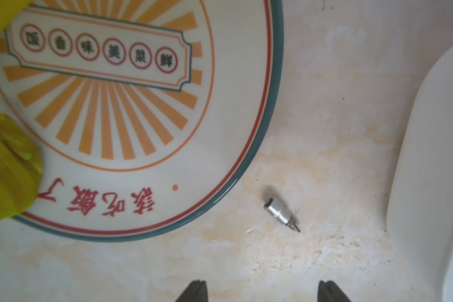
### Can you tell how far the printed plate at (133, 102) is from the camera (centimeters)? Number only.
12

### How big a vertical shift, in the gripper's own frame, aims the gripper at the printed plate at (133, 102) (centimeters)? Number only. Count up as positive.
6

### For the printed plate at (133, 102), what's the left/right correction for the gripper (centimeters)? Number only. Use signs: + is left.
7

